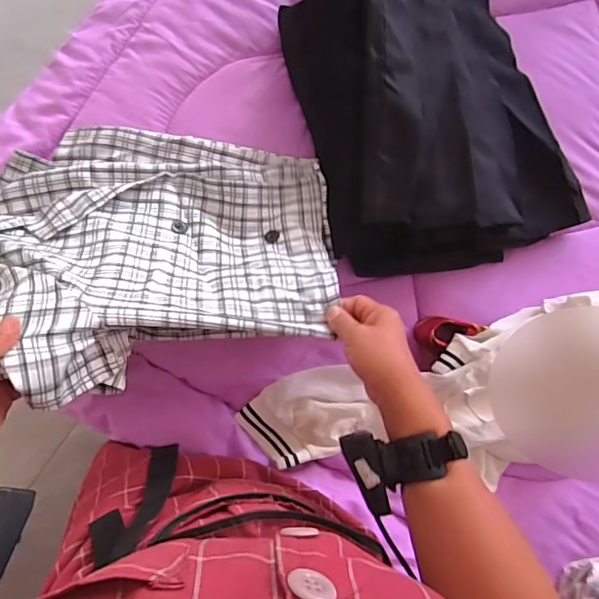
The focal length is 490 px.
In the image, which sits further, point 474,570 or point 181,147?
point 181,147

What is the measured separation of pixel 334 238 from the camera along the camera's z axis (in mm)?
603

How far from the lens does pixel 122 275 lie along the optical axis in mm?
486

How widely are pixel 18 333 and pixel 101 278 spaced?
10.9 cm

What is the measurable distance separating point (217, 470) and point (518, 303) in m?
0.463

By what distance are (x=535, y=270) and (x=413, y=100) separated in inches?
11.81

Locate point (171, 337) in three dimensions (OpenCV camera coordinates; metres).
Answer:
(-0.132, 0.038, 0.488)

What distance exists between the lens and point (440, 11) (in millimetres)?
588

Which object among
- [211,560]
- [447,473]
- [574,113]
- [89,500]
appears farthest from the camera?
[574,113]

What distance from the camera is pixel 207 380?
0.618 meters

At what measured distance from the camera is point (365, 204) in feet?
1.832

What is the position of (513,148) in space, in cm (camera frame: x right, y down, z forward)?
(26.7, -19.2, 64.6)

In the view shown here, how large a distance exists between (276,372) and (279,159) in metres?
0.273

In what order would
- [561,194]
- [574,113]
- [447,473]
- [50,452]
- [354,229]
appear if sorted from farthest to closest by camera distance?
[50,452]
[574,113]
[561,194]
[354,229]
[447,473]

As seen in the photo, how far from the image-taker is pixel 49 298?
1.386 feet

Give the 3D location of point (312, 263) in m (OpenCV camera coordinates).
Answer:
(0.013, -0.041, 0.556)

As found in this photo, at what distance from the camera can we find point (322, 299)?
19.61 inches

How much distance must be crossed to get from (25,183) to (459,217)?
511mm

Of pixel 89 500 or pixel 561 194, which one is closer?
pixel 89 500

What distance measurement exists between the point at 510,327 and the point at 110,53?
0.633 meters

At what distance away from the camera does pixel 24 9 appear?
110.7 centimetres

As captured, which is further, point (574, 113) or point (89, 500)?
point (574, 113)

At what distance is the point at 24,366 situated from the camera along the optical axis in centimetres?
37.5
